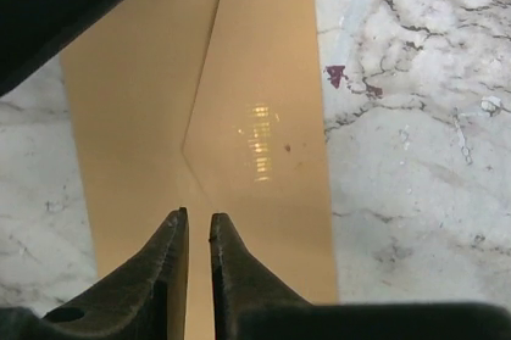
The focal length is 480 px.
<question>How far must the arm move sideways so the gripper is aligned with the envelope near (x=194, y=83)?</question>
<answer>Left 4 mm</answer>
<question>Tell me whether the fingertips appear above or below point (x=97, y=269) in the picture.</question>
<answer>Above</answer>
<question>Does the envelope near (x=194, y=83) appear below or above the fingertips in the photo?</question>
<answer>Above</answer>
